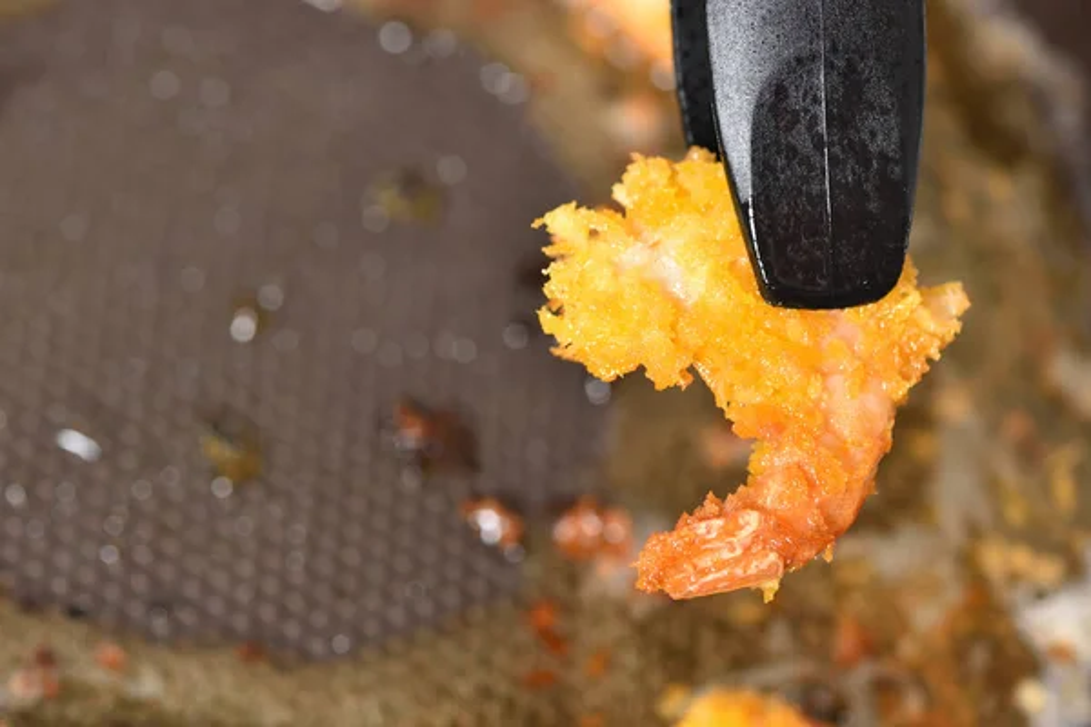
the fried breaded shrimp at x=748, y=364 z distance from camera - 18.2 centimetres.
